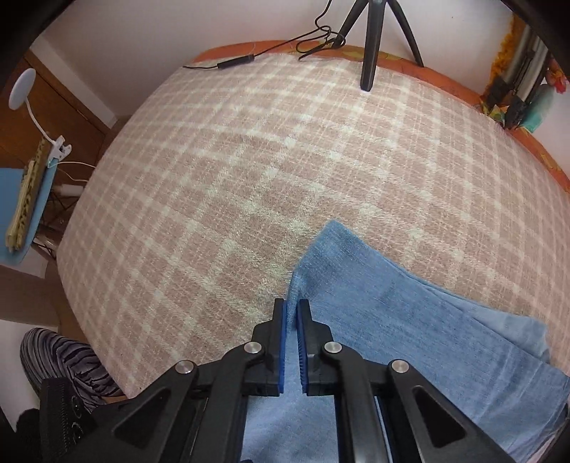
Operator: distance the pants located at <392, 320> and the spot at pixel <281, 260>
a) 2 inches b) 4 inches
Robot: b
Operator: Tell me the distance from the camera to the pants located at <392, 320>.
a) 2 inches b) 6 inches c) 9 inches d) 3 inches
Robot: b
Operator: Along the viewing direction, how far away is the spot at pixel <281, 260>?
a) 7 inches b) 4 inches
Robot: a
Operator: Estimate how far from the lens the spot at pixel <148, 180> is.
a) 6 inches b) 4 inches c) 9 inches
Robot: c
